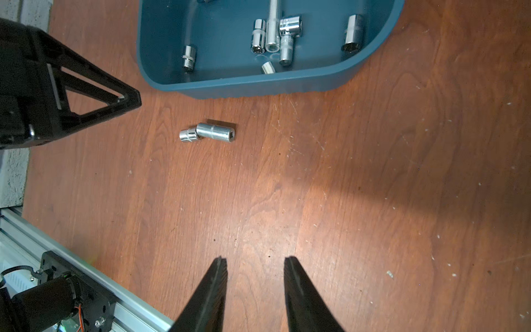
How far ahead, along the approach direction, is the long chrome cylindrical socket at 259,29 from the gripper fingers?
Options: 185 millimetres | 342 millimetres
185 millimetres
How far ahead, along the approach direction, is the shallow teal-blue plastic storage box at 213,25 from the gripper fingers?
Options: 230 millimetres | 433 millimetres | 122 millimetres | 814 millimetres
230 millimetres
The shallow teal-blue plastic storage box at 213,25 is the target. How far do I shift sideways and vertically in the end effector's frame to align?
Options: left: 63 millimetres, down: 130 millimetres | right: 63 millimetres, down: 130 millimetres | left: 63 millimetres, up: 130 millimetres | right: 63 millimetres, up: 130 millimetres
left: 63 millimetres, up: 130 millimetres
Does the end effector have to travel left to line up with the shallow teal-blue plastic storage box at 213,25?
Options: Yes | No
Yes
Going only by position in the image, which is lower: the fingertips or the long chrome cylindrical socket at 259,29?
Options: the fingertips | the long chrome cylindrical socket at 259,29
the fingertips
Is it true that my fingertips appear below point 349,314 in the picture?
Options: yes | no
no
